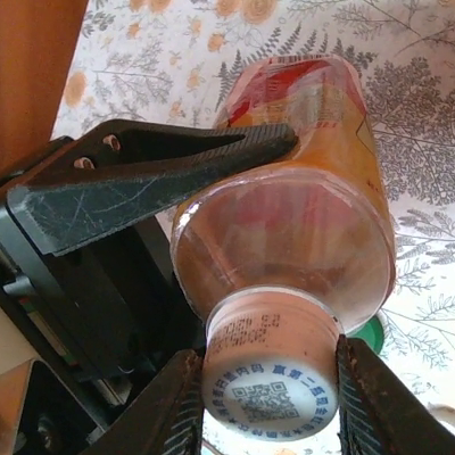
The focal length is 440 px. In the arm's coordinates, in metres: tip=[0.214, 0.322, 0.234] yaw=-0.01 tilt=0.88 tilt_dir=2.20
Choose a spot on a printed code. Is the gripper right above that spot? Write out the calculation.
Printed code: pixel (265, 402)
Going straight down, the gripper lands at: (268, 366)
Offset right in the image: about 0.002 m
Offset up in the image: about -0.007 m
Image right, in the arm's axes = (cos(yaw), sin(yaw)) = (cos(-0.01), sin(-0.01)) = (1.000, -0.010)
Image up, in the arm's axes = (-sin(yaw), cos(yaw)) = (0.010, 1.000)
Move = offset right * image right + offset up * image up = 0.002 * (1.000, -0.010) + (-0.007) * (0.010, 1.000) = (0.002, -0.007) m
Goal = tip + move = (0.214, 0.322) + (0.002, -0.007) = (0.216, 0.315) m
Distance to move = sqrt(0.002^2 + (-0.007)^2) = 0.007 m
Lined up (within 0.02 m)? 0.007 < 0.02, so yes
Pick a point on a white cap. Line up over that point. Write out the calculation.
White cap: pixel (271, 372)
Going straight down, the gripper lands at: (268, 366)
Offset right in the image: about 0.006 m
Offset up in the image: about 0.000 m
Image right, in the arm's axes = (cos(yaw), sin(yaw)) = (cos(-0.01), sin(-0.01)) = (1.000, -0.010)
Image up, in the arm's axes = (-sin(yaw), cos(yaw)) = (0.010, 1.000)
Move = offset right * image right + offset up * image up = 0.006 * (1.000, -0.010) + 0.000 * (0.010, 1.000) = (0.006, 0.000) m
Goal = tip + move = (0.214, 0.322) + (0.006, 0.000) = (0.220, 0.322) m
Distance to move = sqrt(0.006^2 + 0.000^2) = 0.006 m
Lined up before the move (within 0.02 m)? 0.006 < 0.02, so yes
